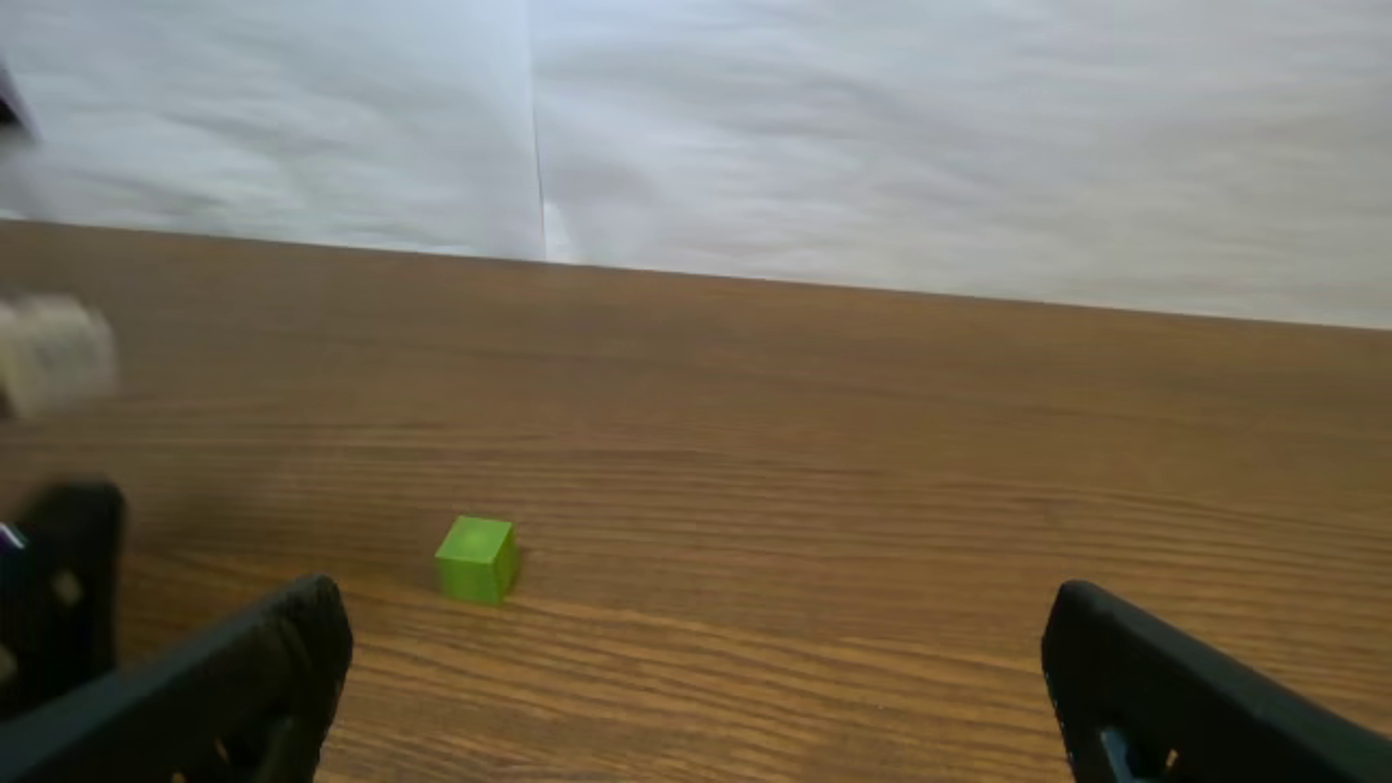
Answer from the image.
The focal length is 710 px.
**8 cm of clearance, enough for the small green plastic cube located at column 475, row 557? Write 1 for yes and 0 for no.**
1

